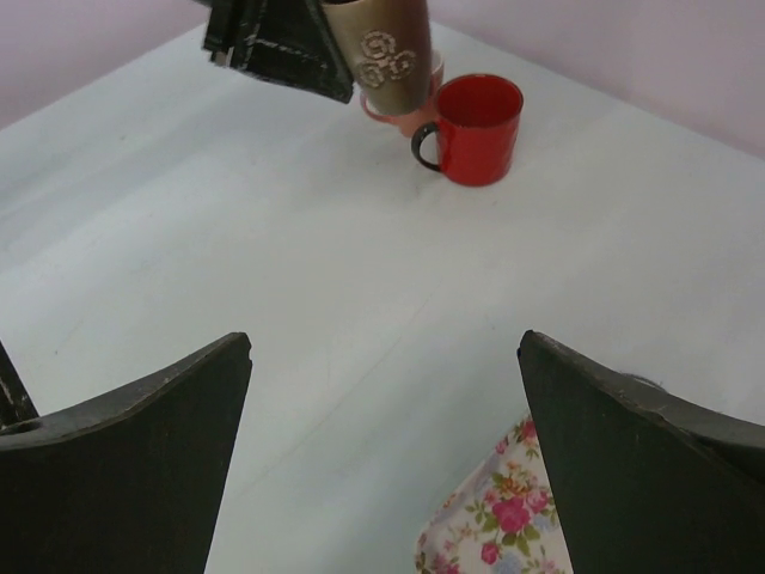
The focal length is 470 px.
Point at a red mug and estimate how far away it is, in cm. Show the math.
Pixel: (479, 107)
Edges: (448, 177), (500, 77)
Size in pixels = sqrt((500 - 448)^2 + (177 - 77)^2) = 113 px
Physical size: about 11.3 cm
Depth = focal length * physical size / size in pixels = 470 * 11.3 / 113 = 47.0 cm
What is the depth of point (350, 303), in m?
0.45
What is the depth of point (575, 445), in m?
0.11
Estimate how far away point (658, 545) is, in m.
0.08
